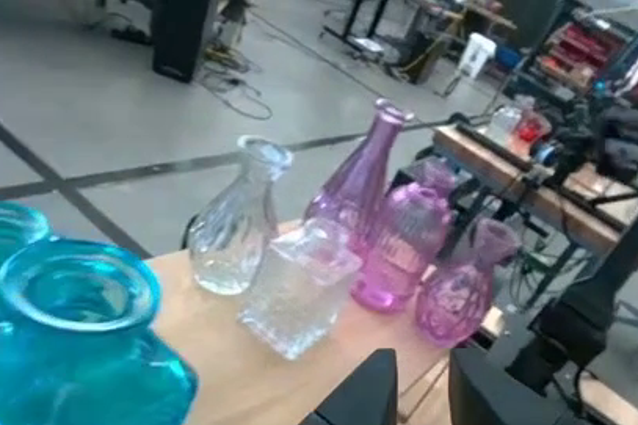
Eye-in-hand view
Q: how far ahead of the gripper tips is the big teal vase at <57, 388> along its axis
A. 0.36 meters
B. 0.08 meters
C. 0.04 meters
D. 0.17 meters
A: C. 0.04 meters
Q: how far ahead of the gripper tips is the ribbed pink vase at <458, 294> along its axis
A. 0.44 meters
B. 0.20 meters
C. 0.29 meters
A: C. 0.29 meters
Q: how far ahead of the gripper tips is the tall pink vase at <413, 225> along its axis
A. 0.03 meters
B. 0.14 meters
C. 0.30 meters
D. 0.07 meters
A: C. 0.30 meters
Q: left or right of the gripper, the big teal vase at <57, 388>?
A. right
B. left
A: B. left
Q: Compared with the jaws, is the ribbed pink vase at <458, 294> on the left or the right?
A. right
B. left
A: A. right
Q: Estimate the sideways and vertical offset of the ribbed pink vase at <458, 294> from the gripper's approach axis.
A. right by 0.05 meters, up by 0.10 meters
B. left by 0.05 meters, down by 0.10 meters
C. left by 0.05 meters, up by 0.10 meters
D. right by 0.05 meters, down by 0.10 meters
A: D. right by 0.05 meters, down by 0.10 meters
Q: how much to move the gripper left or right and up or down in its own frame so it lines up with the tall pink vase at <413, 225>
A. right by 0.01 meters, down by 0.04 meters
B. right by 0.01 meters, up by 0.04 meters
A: A. right by 0.01 meters, down by 0.04 meters
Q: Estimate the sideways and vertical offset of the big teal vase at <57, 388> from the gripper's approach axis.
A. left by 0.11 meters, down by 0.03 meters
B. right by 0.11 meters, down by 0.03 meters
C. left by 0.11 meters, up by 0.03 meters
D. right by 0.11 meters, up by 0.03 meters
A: A. left by 0.11 meters, down by 0.03 meters
